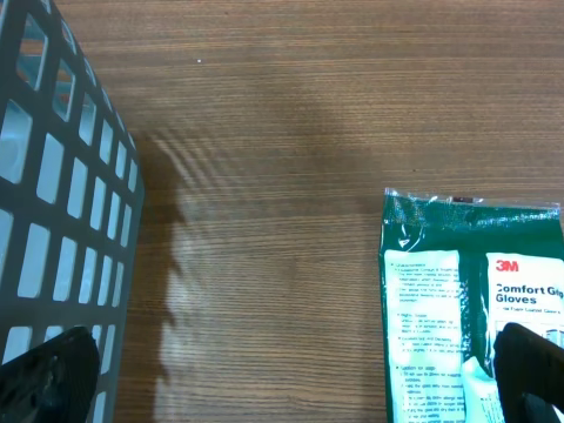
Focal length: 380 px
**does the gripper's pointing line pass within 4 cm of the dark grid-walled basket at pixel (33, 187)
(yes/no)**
no

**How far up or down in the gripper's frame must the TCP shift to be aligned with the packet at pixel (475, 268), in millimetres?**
81 mm down

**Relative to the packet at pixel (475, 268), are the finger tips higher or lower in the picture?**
lower

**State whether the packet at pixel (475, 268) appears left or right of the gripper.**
right

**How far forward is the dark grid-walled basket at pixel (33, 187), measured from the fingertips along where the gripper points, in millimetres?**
about 61 mm

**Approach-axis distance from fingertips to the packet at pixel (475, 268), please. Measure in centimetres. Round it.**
about 15 cm

